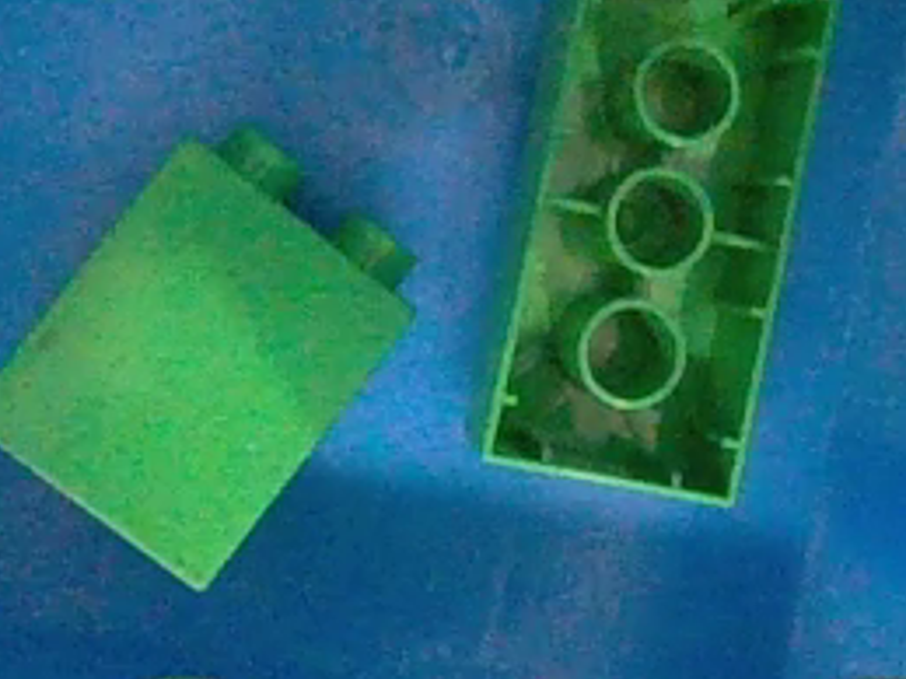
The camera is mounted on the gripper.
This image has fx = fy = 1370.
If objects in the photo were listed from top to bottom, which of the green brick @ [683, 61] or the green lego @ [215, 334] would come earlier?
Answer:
the green brick
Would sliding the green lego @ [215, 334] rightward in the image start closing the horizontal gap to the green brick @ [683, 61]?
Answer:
yes
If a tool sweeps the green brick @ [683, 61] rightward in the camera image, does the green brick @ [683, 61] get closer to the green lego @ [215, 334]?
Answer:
no
